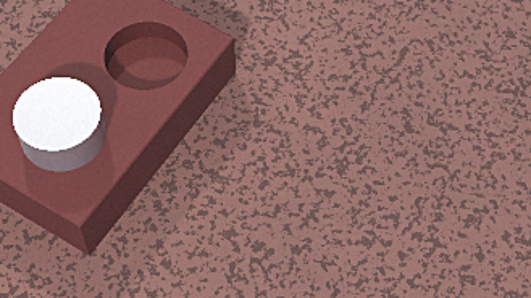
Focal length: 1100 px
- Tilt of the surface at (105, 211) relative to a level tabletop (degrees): 89
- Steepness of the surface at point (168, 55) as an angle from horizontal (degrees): 0
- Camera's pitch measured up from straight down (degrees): 30
